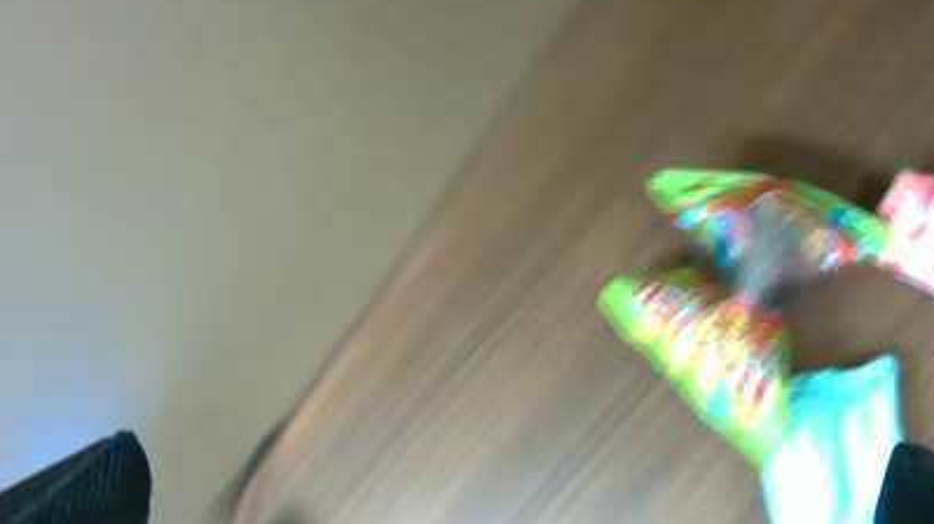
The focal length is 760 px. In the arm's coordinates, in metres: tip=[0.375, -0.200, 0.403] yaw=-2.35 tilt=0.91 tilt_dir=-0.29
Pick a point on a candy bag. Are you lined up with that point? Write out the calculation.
Candy bag: pixel (710, 338)
Spot straight below the gripper: (895, 472)
Offset right in the image ≈ -0.083 m
Offset up in the image ≈ 0.075 m
Image right, in the arm's axes = (cos(yaw), sin(yaw)) = (cos(-2.35), sin(-2.35)) = (-0.703, -0.711)
Image up, in the arm's axes = (-sin(yaw), cos(yaw)) = (0.711, -0.703)
Move = offset right × image right + offset up × image up = -0.083 × (-0.703, -0.711) + 0.075 × (0.711, -0.703) = (0.112, 0.006) m
New position = tip + move = (0.375, -0.200) + (0.112, 0.006) = (0.487, -0.194) m
Distance to move = √(0.112² + 0.006²) = 0.112 m
Lined up (within 0.02 m)? 0.112 ≥ 0.02, so no
